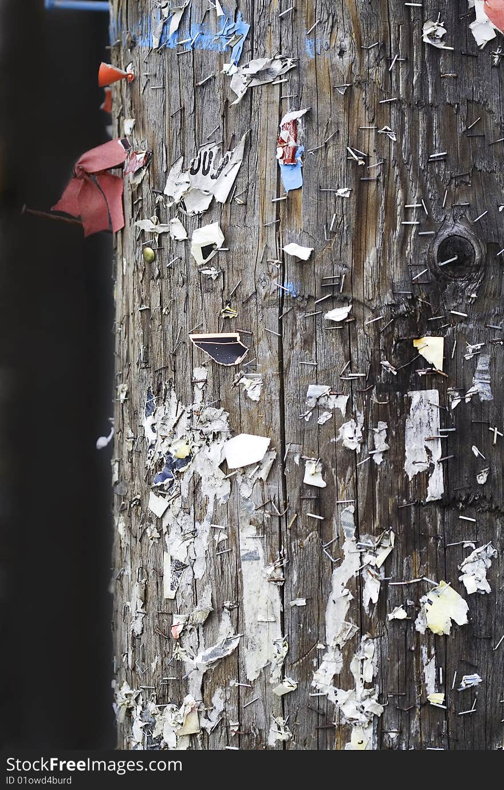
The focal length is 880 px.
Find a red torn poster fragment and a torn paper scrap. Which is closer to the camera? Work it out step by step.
Red torn poster fragment: pixel (96, 189), depth ≈ 63.8 cm
Torn paper scrap: pixel (339, 609), depth ≈ 54.2 cm
Compare the depths: 54.2 < 63.8
Closer: torn paper scrap
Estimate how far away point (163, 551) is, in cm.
58.3
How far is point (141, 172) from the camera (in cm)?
60.1
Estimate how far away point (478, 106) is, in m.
0.550
